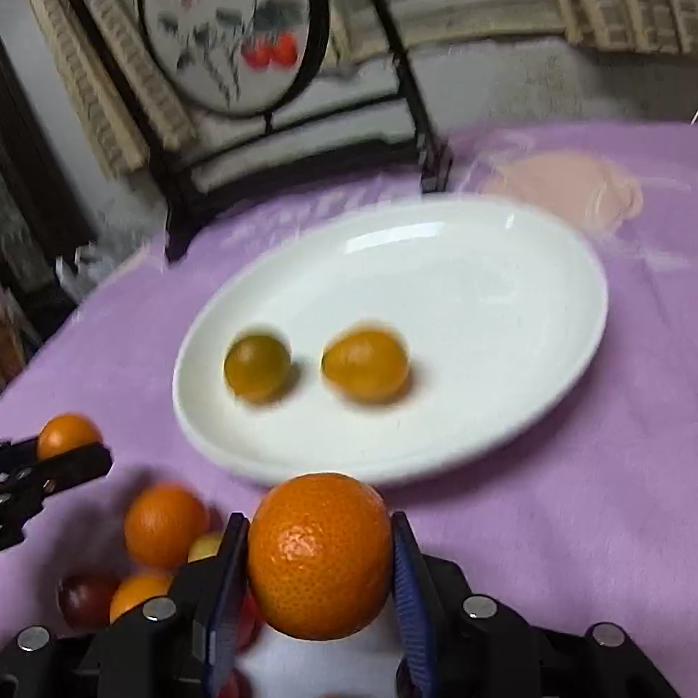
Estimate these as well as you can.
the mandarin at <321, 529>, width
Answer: about 1.4 inches
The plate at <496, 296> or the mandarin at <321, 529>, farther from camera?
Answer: the plate
